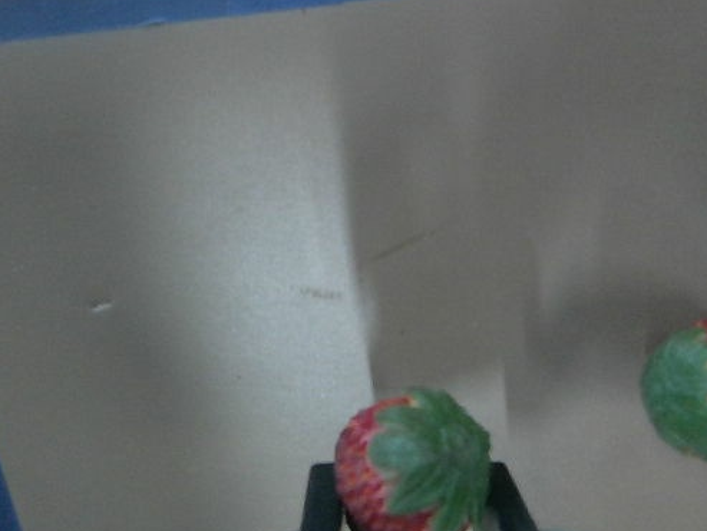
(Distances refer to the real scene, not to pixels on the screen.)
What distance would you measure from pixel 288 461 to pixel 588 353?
8.5cm

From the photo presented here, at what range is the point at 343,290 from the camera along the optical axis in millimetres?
164

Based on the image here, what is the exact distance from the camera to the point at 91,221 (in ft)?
0.55

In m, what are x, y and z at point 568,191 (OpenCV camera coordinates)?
(0.048, -0.016, 0.148)

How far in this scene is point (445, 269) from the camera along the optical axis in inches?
6.23

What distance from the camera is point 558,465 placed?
173 millimetres

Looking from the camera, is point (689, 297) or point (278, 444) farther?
point (278, 444)

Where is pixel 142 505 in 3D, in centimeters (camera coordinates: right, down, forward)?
(-6.2, 7.1, 19.7)

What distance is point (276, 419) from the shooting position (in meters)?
0.18

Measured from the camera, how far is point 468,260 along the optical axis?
0.515 ft

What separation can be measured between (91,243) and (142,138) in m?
0.03

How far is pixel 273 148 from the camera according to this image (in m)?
0.15

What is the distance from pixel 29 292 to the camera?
17.7cm

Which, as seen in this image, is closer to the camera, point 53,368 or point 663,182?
point 663,182

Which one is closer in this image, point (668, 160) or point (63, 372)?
point (668, 160)

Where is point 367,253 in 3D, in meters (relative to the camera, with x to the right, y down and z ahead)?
(0.003, -0.003, 0.160)

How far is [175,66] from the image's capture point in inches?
5.92

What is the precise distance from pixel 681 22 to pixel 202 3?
10.0cm

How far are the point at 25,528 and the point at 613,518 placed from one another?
17.4 cm

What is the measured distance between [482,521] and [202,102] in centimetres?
11.3

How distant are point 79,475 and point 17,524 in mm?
32
